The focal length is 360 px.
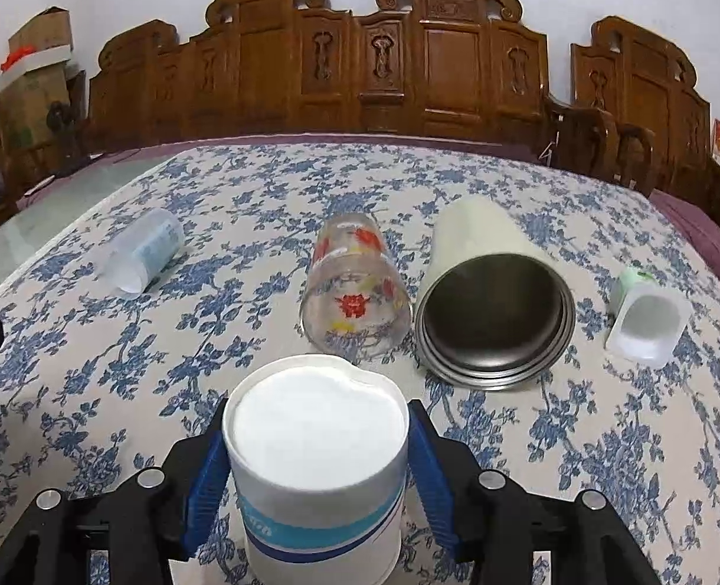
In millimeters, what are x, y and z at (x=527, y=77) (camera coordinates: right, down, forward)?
(607, -758, 1023)

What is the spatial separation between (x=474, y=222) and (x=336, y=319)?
0.12 metres

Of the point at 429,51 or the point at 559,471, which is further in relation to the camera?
the point at 429,51

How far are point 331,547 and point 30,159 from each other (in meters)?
1.97

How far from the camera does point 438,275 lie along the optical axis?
176 mm

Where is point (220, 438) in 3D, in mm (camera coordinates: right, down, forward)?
(-38, 40, 90)

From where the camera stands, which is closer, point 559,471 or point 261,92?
point 559,471

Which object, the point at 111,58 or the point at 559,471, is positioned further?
the point at 111,58

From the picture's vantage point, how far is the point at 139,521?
5.3 cm

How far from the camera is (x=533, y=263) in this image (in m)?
0.18

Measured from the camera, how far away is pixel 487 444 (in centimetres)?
18.0

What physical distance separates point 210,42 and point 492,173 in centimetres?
133.4

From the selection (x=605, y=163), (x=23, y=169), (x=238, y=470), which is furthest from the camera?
(x=23, y=169)

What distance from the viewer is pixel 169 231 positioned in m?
0.30

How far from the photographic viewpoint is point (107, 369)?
0.21m

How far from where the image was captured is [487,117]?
1113mm

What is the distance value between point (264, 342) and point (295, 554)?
0.17m

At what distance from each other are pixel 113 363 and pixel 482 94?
4.262 feet

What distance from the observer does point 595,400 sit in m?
0.20

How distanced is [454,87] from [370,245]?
115.8 cm

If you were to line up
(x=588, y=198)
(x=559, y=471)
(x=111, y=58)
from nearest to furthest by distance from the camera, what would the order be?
1. (x=559, y=471)
2. (x=588, y=198)
3. (x=111, y=58)

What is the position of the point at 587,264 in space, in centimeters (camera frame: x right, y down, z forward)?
(24.3, -3.4, 33.2)

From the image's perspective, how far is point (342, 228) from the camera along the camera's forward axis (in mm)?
251
